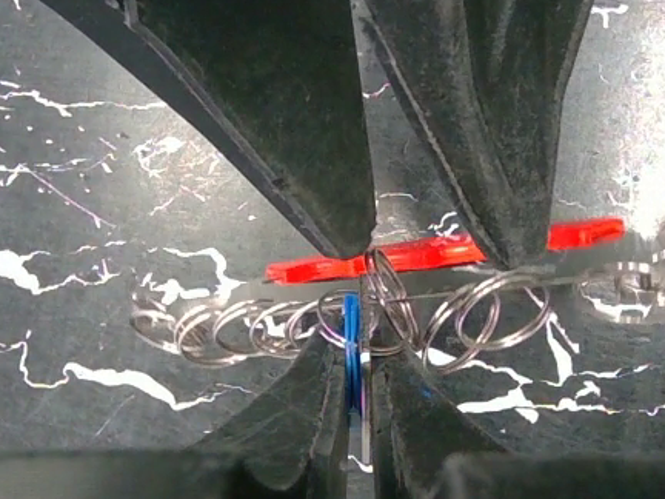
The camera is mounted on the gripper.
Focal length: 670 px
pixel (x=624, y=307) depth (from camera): 219 millimeters
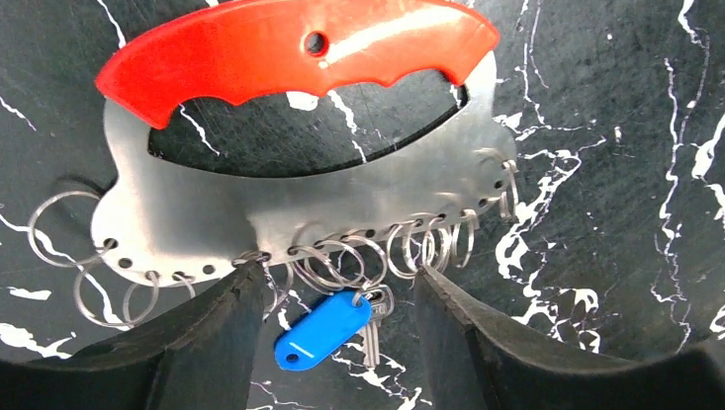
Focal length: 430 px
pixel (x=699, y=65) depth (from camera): 181 millimeters
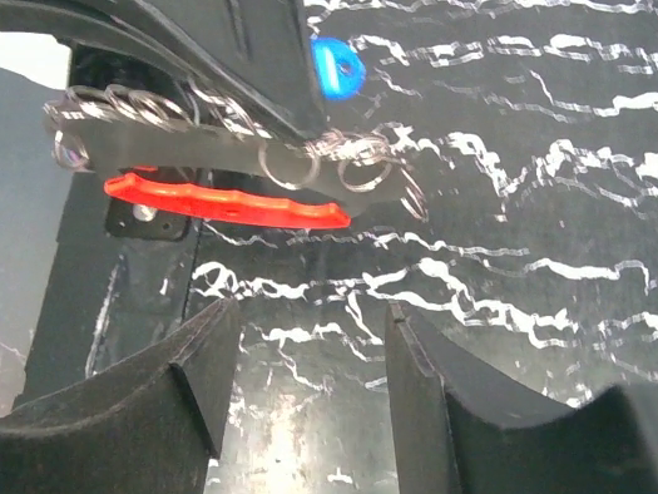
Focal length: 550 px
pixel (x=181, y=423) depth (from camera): 92 millimeters
